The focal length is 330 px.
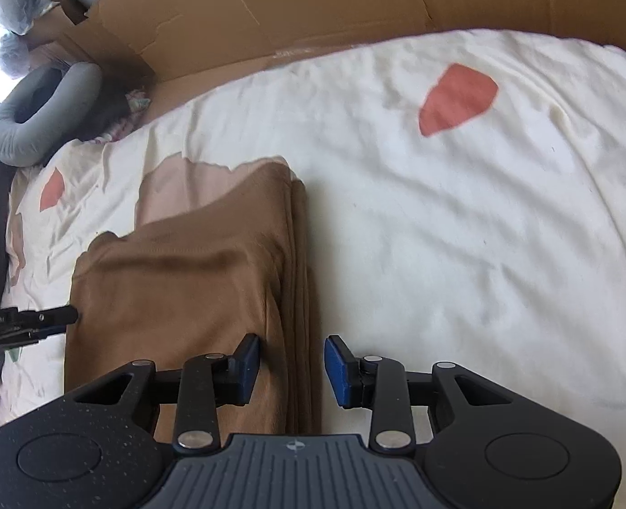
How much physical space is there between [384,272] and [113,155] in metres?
0.437

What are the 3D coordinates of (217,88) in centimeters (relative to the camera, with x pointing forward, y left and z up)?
(35.7, 11.2, 20.0)

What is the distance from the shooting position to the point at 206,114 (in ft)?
1.097

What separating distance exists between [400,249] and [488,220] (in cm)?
5.3

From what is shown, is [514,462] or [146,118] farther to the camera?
[146,118]

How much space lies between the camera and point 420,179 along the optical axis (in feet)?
0.642

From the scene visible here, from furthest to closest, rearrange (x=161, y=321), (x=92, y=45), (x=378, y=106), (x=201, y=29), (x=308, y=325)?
(x=92, y=45) → (x=201, y=29) → (x=378, y=106) → (x=161, y=321) → (x=308, y=325)

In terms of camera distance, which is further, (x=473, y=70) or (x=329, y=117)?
(x=329, y=117)

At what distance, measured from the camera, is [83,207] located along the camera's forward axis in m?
0.395

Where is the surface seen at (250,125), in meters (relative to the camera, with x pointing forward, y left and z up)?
(0.294, 0.057, 0.120)

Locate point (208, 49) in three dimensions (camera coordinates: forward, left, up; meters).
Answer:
(0.409, 0.149, 0.300)

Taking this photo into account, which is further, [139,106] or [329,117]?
[139,106]

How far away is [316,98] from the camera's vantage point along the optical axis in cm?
27.1

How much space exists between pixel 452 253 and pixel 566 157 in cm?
9.6

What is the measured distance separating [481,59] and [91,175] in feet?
1.665

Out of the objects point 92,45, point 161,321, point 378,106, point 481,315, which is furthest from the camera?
point 92,45

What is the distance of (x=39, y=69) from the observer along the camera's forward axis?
17.92 inches

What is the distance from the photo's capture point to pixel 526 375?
127 mm

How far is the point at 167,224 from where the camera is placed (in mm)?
218

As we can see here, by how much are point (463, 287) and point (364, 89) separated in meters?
0.181

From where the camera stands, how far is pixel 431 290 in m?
0.167

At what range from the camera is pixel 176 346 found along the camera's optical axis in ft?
0.604

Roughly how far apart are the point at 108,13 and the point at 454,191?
1.847 feet
